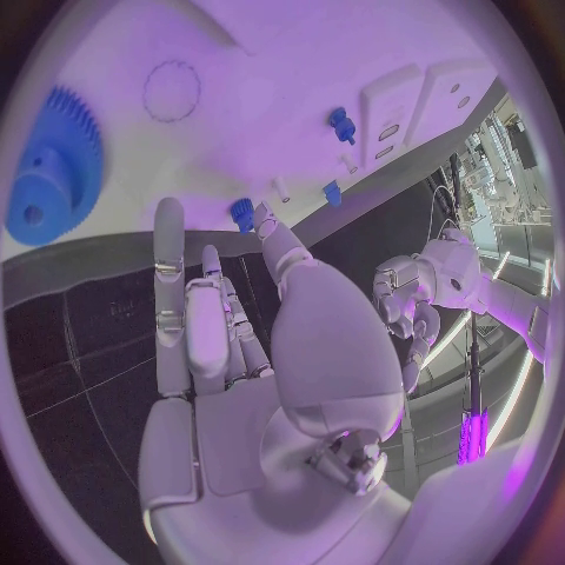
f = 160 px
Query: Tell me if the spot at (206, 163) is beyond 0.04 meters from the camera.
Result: Yes
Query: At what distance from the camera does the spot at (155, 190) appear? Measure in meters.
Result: 0.075 meters
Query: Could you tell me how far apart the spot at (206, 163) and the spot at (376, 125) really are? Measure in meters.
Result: 0.137 meters
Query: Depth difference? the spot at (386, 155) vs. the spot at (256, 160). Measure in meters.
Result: 0.051 meters
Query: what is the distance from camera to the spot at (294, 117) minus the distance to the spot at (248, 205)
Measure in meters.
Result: -0.061 meters
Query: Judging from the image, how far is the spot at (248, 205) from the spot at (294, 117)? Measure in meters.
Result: 0.076 meters
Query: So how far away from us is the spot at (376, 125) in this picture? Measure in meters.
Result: 0.095 meters
